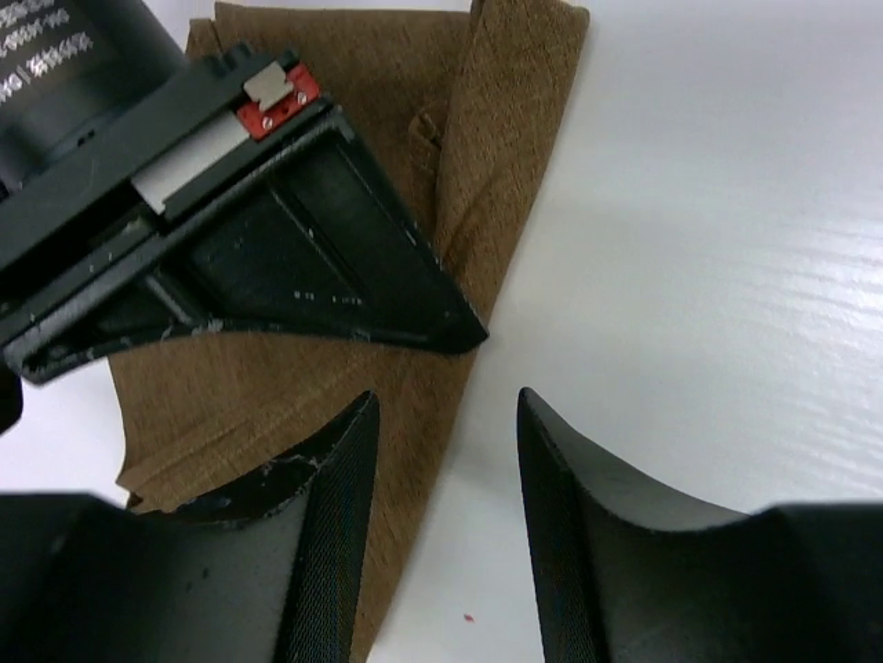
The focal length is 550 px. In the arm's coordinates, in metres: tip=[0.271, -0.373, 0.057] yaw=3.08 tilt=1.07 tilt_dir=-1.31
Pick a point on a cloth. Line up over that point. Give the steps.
Cloth: at (455, 97)
Where the gripper would land: (510, 404)
Gap right in the picture ≈ -0.007 m
Gap up in the picture ≈ 0.102 m
Picture right, in the arm's axes = (cos(yaw), sin(yaw)) = (cos(3.08), sin(3.08)) = (-0.998, 0.062)
Picture up, in the arm's axes = (-sin(yaw), cos(yaw)) = (-0.062, -0.998)
Move = gap right × picture right + gap up × picture up = -0.007 × (-0.998, 0.062) + 0.102 × (-0.062, -0.998) = (0.001, -0.102) m
Goal = tip + move = (0.271, -0.373) + (0.001, -0.102) = (0.272, -0.475) m
Distance to move = √(0.001² + (-0.102)²) = 0.102 m
Lined up before moving (within 0.02 m)? 0.102 ≥ 0.02, so no
